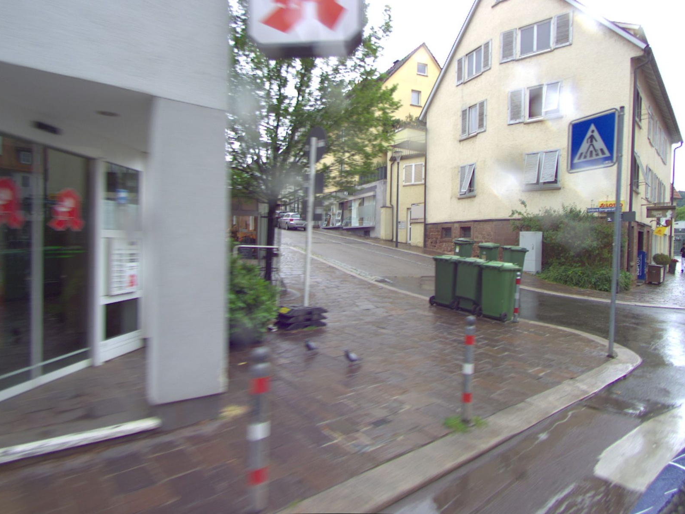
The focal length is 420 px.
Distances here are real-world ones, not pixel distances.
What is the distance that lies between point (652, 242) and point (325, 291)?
722 inches

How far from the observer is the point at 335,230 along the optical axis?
33279mm

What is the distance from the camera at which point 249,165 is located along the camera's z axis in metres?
9.86

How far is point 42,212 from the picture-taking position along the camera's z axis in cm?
374

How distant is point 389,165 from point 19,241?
74.2 feet

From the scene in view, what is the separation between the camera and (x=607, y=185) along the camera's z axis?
51.1 ft

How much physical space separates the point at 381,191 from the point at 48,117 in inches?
992

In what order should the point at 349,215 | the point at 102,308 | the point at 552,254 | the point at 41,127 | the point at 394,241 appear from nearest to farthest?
1. the point at 41,127
2. the point at 102,308
3. the point at 552,254
4. the point at 394,241
5. the point at 349,215

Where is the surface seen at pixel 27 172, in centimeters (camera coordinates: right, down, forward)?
(-506, -130, 681)

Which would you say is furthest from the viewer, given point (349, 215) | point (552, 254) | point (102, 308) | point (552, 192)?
point (349, 215)

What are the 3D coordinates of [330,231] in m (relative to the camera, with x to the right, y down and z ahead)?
(-0.89, -1.82, 32.07)

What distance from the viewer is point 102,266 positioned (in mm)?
4463

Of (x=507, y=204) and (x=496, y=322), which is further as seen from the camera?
(x=507, y=204)

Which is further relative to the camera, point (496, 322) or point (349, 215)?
point (349, 215)

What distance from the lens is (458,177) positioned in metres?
20.7

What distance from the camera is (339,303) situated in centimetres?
900

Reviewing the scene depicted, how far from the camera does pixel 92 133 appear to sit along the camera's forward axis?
4.28 metres

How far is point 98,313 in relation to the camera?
444 centimetres

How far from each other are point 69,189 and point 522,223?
16.8m

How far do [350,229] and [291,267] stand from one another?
65.9 feet

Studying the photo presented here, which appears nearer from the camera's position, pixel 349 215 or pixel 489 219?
pixel 489 219

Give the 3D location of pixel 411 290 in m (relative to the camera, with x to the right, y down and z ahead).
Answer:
(1.78, 0.83, 10.92)

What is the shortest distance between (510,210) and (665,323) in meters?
10.0
